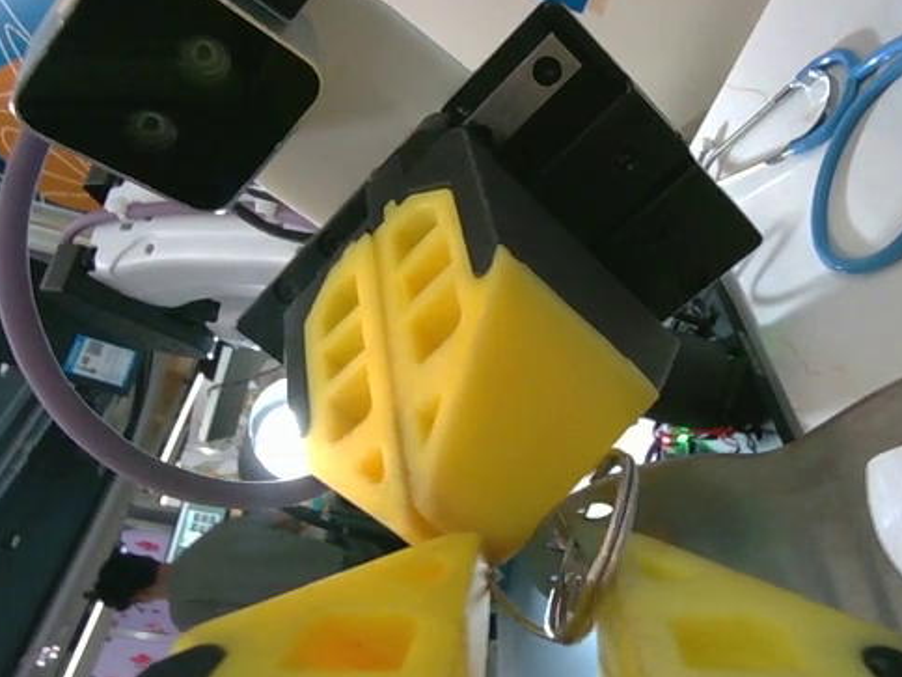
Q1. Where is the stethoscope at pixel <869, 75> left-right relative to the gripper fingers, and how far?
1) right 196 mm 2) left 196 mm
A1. 1) right 196 mm

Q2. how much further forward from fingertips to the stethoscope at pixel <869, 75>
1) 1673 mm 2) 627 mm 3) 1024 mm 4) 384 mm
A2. 4) 384 mm

